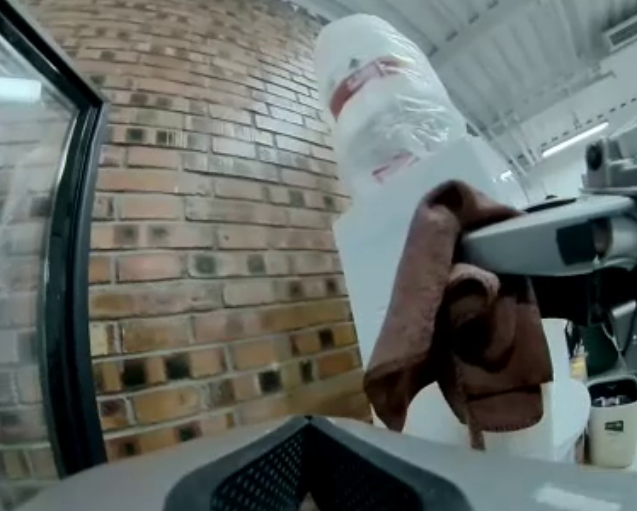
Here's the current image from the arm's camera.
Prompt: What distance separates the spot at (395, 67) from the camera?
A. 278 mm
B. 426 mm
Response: B.

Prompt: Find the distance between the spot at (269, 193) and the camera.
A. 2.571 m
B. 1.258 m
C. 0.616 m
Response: C.

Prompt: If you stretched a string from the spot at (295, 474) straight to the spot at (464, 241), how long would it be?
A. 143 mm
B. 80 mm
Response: A.

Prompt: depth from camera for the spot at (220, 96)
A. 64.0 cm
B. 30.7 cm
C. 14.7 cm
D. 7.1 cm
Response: A.

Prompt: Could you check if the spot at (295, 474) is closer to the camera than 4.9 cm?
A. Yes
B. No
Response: B.

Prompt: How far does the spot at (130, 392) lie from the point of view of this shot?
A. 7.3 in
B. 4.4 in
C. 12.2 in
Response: C.

